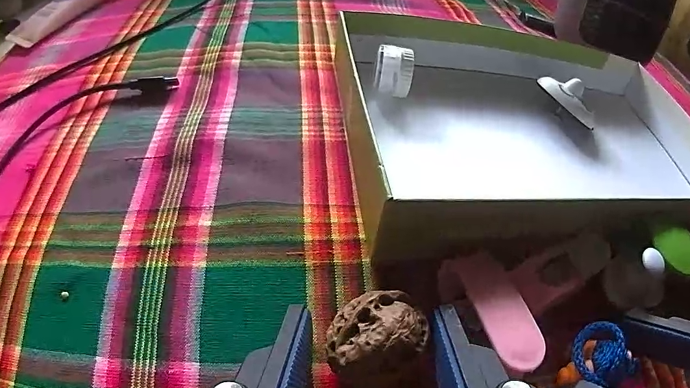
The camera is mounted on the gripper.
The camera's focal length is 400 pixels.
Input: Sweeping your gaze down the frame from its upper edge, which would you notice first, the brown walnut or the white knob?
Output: the white knob
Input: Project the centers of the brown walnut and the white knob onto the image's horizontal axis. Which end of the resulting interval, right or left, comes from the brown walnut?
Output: left
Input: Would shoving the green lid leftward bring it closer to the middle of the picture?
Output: yes
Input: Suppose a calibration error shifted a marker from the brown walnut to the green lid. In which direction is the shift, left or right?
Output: right
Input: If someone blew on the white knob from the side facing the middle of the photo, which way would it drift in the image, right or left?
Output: right
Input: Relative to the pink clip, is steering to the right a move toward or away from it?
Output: toward
